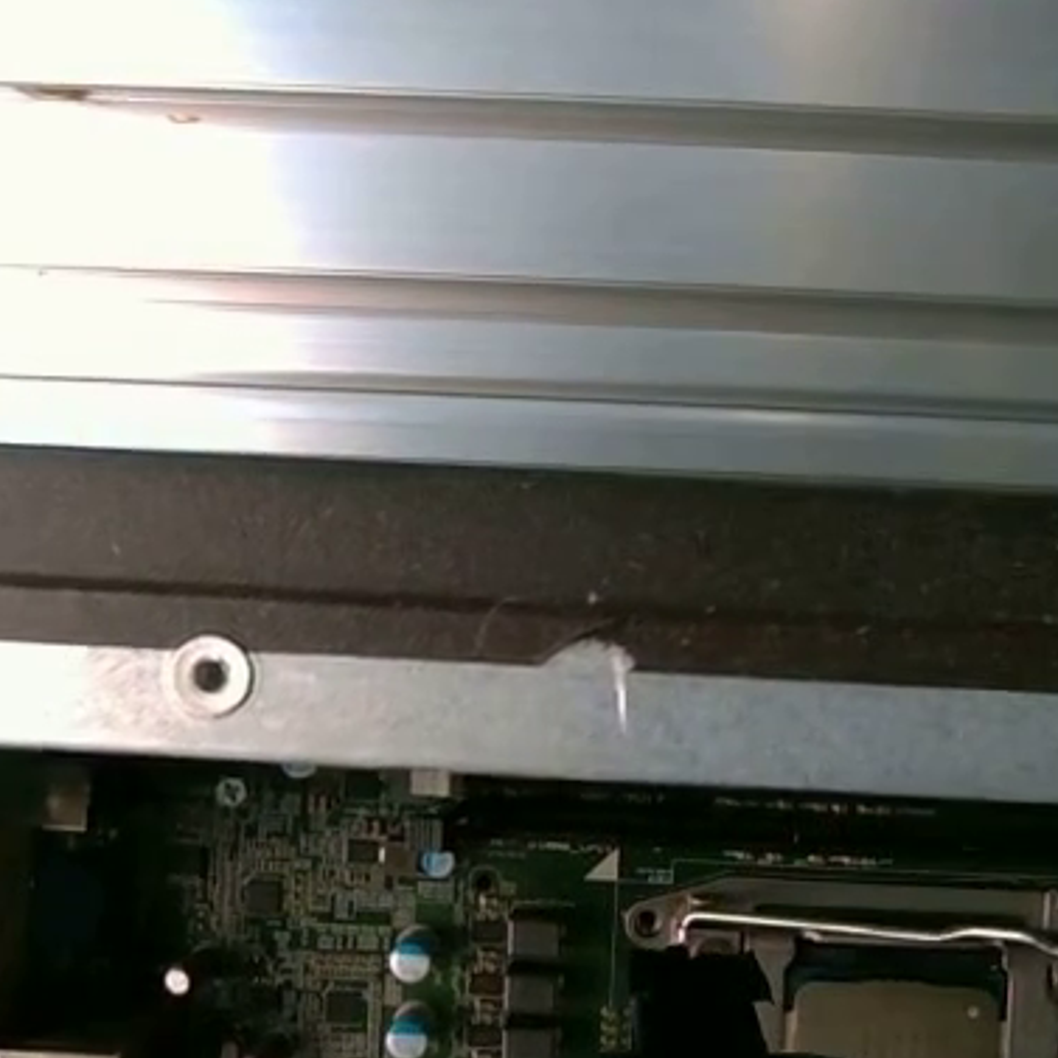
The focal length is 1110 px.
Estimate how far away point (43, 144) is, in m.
0.239
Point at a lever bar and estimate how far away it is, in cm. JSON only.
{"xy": [879, 935], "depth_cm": 21.2}
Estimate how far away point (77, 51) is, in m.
0.237
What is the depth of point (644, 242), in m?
0.240
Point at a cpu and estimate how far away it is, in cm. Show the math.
Position in the image: (879, 1034)
Endpoints: (784, 1048), (1003, 1048)
Size in pixels = 1003 - 784 = 219 px
Real size ~ 4.2 cm
Distance = focal length * real size / size in pixels = 1110 * 4.2 / 219 = 21.3 cm
